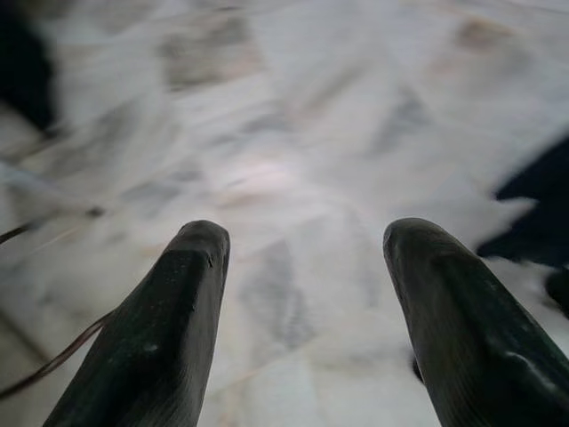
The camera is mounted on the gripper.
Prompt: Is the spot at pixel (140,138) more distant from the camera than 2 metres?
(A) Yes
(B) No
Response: B

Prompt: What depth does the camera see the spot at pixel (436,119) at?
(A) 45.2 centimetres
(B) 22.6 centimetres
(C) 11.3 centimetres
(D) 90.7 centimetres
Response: D

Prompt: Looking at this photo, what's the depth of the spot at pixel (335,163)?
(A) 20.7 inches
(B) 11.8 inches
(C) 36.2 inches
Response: C

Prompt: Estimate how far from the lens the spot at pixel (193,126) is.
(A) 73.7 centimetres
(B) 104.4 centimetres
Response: B

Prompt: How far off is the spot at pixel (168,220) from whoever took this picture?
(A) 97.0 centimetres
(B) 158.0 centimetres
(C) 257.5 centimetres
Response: A

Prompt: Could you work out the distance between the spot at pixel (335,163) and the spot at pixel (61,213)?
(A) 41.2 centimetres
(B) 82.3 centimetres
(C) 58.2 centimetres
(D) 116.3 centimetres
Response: B

